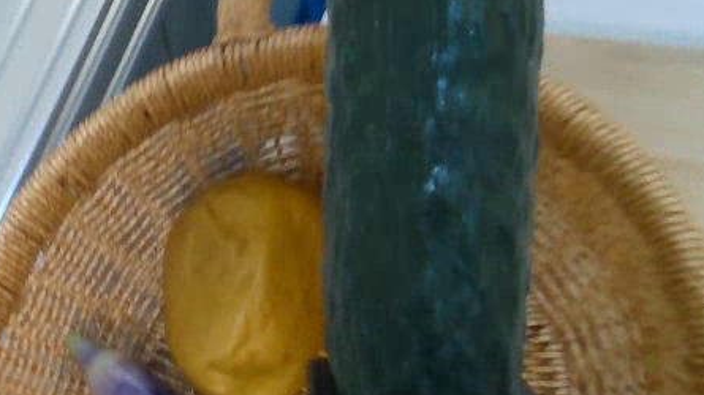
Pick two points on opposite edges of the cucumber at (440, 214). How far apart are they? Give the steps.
Real span ≈ 3.1 cm
Opposite edges: (324, 213), (532, 215)
Apparent span = sqrt((532 - 324)^2 + (215 - 213)^2) = 208 px
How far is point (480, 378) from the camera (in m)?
0.146
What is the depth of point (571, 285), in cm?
33.5
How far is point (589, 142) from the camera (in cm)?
29.1
